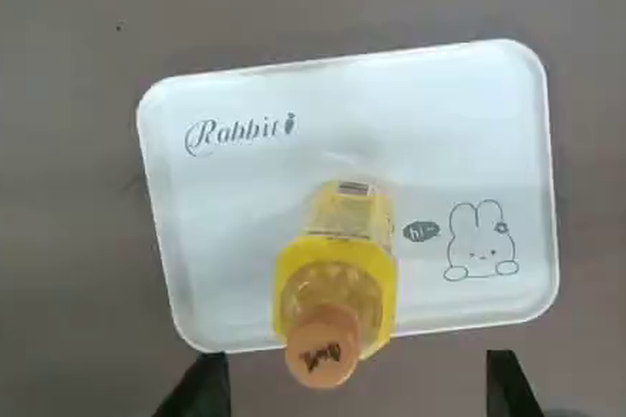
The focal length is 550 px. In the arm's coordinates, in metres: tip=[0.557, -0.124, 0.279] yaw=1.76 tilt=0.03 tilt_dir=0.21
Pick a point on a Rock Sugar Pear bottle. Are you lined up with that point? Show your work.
Rock Sugar Pear bottle: pixel (337, 285)
Spot straight below the gripper: (375, 240)
Gap right in the picture: about -0.016 m
Gap up in the picture: about -0.009 m
Picture right, in the arm's axes = (cos(yaw), sin(yaw)) = (cos(1.76), sin(1.76)) = (-0.188, 0.982)
Picture up, in the arm's axes = (-sin(yaw), cos(yaw)) = (-0.982, -0.188)
Move = gap right * picture right + gap up * picture up = -0.016 * (-0.188, 0.982) + (-0.009) * (-0.982, -0.188) = (0.012, -0.014) m
Target = tip + move = (0.557, -0.124) + (0.012, -0.014) = (0.569, -0.138) m
Distance to move = sqrt(0.012^2 + (-0.014)^2) = 0.018 m
Lined up (within 0.02 m)? 0.018 < 0.02, so yes
